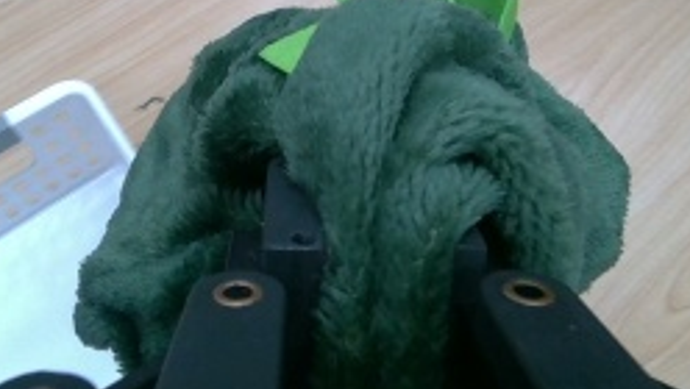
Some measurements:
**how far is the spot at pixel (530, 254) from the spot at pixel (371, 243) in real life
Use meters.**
0.022 meters

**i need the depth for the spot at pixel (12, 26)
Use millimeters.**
422 millimeters

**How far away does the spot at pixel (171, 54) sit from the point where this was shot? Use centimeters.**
41.2 centimeters

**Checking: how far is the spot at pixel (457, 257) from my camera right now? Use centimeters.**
8.3 centimeters

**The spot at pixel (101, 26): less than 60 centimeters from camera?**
yes

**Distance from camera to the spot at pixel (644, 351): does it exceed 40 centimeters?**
no

